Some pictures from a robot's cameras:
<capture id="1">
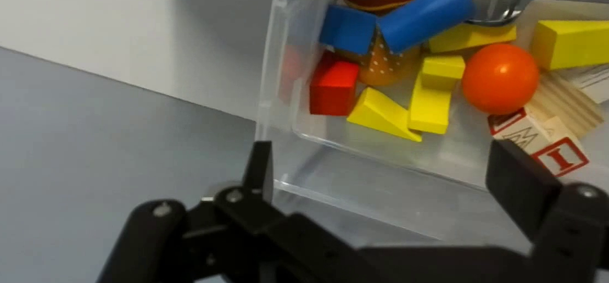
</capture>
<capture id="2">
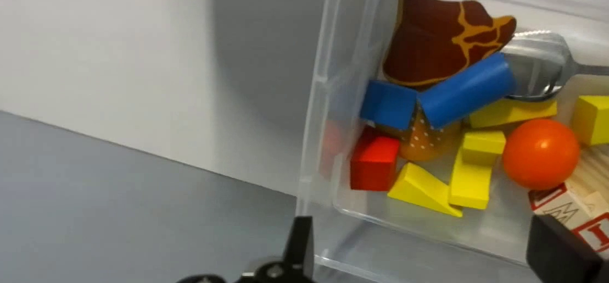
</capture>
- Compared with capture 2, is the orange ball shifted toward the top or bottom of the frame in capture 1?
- Top.
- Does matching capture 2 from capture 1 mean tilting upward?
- Yes.
